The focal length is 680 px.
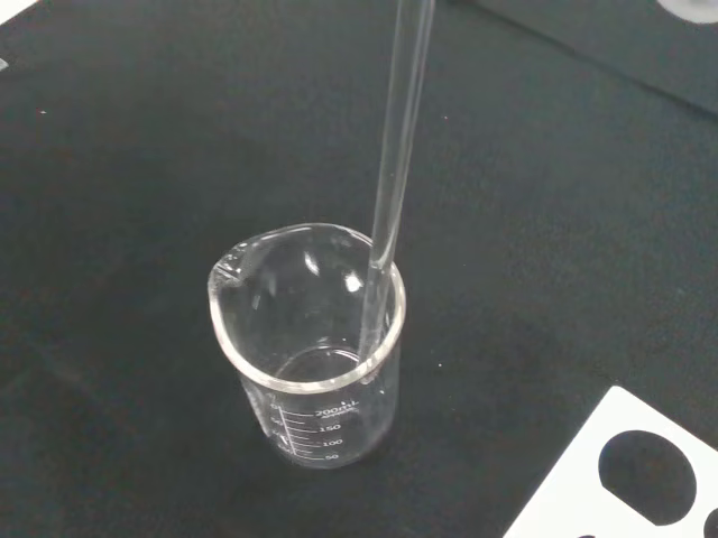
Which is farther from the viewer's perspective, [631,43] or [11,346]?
[631,43]

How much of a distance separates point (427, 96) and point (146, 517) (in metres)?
0.290

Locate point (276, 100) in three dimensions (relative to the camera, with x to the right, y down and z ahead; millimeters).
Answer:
(-54, -108, 436)

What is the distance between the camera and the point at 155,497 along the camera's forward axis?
11.79 inches

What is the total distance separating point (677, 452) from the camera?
21.8 centimetres

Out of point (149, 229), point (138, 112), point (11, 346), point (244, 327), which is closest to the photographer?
point (244, 327)

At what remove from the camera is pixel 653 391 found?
322mm

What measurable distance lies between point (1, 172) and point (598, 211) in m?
0.345

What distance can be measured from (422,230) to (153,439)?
0.174 meters

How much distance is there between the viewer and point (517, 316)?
1.134 ft

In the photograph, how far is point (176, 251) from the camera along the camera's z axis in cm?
37.2

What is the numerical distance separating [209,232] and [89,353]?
8.9cm

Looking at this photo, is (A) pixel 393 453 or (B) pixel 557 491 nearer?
(B) pixel 557 491

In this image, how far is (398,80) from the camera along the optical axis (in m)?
0.441

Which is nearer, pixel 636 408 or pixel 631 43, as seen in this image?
pixel 636 408

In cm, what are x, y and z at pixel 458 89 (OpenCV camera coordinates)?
(6.1, -11.6, 43.9)

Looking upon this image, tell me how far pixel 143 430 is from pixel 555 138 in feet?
0.925

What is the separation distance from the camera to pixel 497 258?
36.5 centimetres

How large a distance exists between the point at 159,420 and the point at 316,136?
0.193 metres

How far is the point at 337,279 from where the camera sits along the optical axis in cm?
27.4

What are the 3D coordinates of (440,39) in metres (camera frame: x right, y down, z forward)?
(0.053, -0.156, 0.465)

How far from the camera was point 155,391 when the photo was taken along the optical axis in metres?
0.327

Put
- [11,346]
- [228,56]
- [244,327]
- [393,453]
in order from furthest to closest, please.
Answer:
[228,56] → [11,346] → [393,453] → [244,327]
